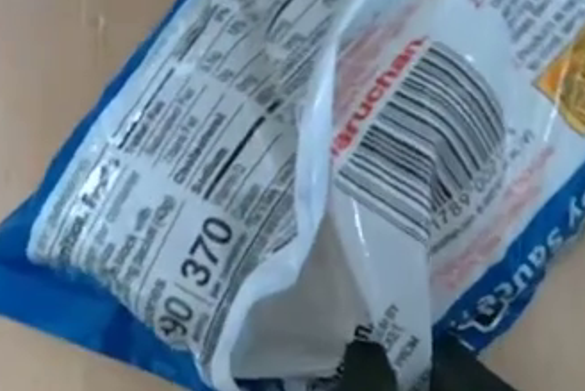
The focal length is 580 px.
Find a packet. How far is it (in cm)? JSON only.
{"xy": [382, 118], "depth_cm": 10.5}
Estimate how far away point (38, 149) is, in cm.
13.5
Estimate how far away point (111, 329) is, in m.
0.120
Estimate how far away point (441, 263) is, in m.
0.108
